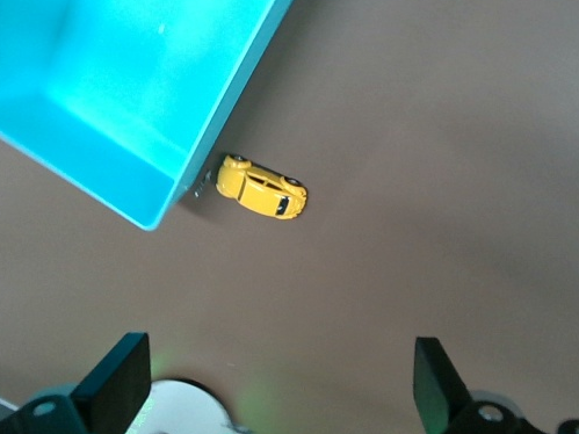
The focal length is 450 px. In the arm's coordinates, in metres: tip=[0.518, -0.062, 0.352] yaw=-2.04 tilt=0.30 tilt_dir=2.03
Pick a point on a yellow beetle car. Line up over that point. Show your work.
Yellow beetle car: at (275, 195)
Spot straight below the gripper: (359, 145)
Gap right in the image ≈ -0.091 m
Gap up in the image ≈ -0.052 m
Image right, in the arm's axes = (cos(yaw), sin(yaw)) = (cos(-2.04), sin(-2.04)) = (-0.452, -0.892)
Image up, in the arm's axes = (-sin(yaw), cos(yaw)) = (0.892, -0.452)
Move = gap right × image right + gap up × image up = -0.091 × (-0.452, -0.892) + (-0.052) × (0.892, -0.452) = (-0.005, 0.105) m
New position = tip + move = (0.518, -0.062) + (-0.005, 0.105) = (0.513, 0.043) m
Length of the move = √((-0.005)² + 0.105²) = 0.105 m
Lined up before moving (within 0.02 m)? 0.105 ≥ 0.02, so no
